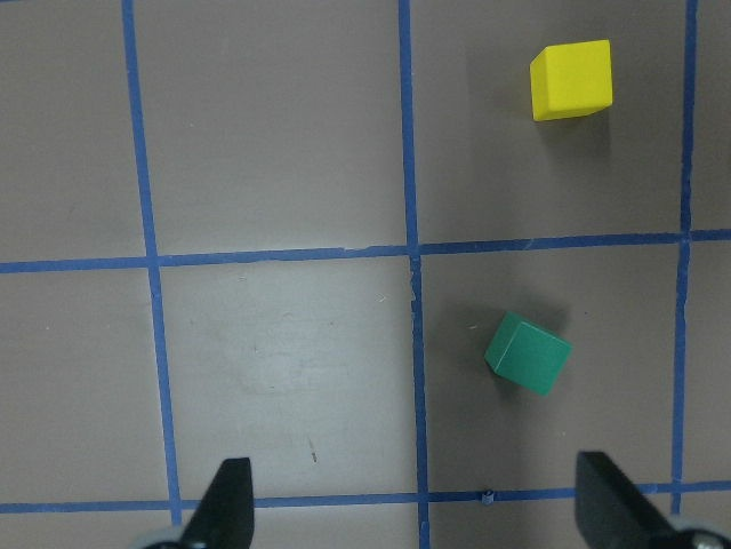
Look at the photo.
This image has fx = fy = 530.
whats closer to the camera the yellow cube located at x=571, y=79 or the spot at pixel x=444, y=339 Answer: The yellow cube located at x=571, y=79, by the look of it.
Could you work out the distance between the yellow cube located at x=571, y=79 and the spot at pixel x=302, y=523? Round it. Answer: Best guess: 47 centimetres.
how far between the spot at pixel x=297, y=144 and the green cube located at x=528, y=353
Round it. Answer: I get 27 centimetres.
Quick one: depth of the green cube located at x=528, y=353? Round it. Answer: Estimated at 44 centimetres.
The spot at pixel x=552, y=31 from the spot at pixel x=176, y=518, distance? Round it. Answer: About 57 centimetres, straight-line.
